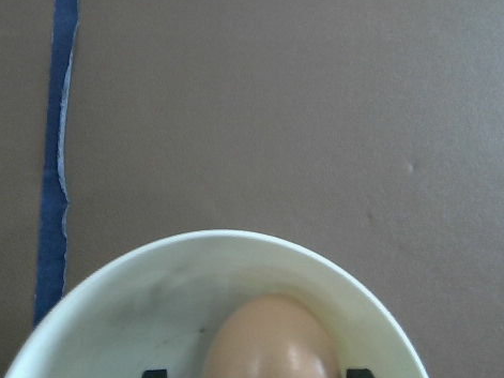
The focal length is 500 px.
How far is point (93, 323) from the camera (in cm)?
15.7
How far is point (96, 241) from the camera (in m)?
0.182
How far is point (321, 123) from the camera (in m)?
0.207
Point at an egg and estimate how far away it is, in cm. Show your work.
Position in the image: (266, 344)
Edges: (215, 337), (330, 337)
Span in pixels = 330 − 215 = 115 px
True span ≈ 3.7 cm
Distance = focal length × true span ÷ span in pixels = 500 × 3.7 ÷ 115 = 16.1 cm
